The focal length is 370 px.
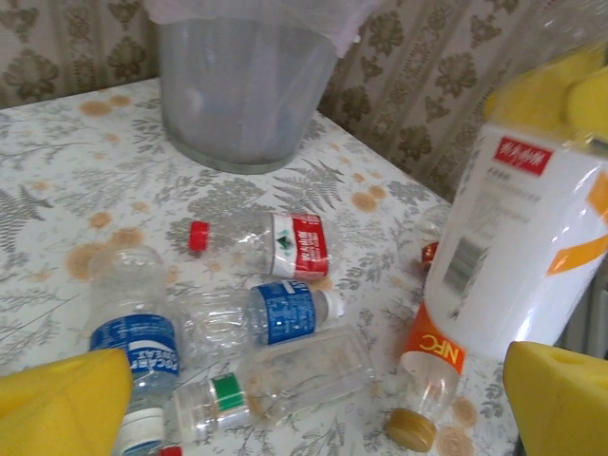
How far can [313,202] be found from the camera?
20.82 inches

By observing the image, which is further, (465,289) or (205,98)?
(205,98)

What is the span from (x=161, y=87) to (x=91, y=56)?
154mm

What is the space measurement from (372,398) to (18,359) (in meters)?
0.31

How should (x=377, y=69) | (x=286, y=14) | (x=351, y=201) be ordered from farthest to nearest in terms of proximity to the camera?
(x=377, y=69) > (x=351, y=201) > (x=286, y=14)

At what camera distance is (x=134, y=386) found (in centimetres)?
26.1

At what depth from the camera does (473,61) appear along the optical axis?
571mm

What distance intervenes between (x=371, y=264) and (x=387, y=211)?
0.12 m

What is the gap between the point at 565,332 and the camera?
1.659 feet

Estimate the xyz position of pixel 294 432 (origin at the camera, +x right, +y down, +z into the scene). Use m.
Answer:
(-0.012, 0.178, 0.321)

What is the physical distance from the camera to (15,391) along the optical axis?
72 mm

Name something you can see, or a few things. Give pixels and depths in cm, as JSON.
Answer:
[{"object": "red-labelled bottle", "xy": [285, 244], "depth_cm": 40.8}, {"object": "green-banded bottle", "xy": [285, 380], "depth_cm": 29.4}, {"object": "blue-labelled bottle", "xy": [280, 313], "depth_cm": 32.6}]

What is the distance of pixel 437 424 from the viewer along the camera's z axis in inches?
14.34

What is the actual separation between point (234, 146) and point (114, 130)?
6.78 inches

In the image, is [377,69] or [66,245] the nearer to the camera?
[66,245]

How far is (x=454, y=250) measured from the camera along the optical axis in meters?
0.17

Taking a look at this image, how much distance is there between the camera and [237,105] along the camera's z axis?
1.445 ft

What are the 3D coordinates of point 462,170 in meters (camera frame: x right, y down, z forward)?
(0.279, -0.105, 0.664)
